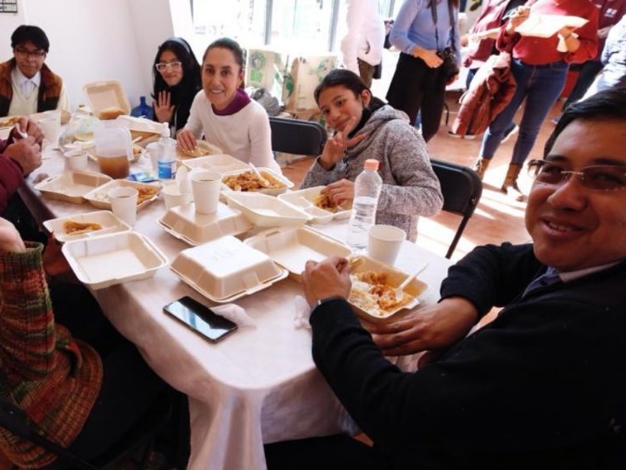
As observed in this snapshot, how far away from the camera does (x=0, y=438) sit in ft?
3.15

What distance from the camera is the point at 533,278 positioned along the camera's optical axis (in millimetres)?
1157

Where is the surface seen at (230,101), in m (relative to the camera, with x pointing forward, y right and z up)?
(2.45, -0.46, 0.75)

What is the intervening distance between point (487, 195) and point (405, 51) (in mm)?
1591

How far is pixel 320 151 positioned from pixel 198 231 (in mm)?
1431

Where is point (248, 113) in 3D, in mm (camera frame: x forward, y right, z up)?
(2434, -364, 680)

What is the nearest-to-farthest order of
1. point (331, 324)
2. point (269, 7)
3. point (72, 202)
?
point (331, 324), point (72, 202), point (269, 7)

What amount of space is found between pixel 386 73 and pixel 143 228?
5.54m

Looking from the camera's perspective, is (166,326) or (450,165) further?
(450,165)

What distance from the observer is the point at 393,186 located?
164 centimetres

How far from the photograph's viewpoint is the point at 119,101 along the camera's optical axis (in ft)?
10.4

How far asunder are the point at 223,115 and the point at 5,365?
183cm

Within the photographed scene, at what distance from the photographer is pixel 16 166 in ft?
5.69

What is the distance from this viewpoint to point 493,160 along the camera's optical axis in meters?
5.19

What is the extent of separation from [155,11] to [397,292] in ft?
14.6

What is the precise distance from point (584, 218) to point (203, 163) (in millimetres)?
1675

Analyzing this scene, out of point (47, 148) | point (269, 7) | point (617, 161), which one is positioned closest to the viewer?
point (617, 161)

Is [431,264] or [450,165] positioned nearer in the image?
[431,264]

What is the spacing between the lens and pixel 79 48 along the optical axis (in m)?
4.32

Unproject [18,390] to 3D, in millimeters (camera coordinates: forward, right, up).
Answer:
(959, -658, -347)

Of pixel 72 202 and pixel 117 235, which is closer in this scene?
pixel 117 235

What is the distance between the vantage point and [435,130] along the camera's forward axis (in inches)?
153

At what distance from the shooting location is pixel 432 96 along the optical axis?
3.63 m
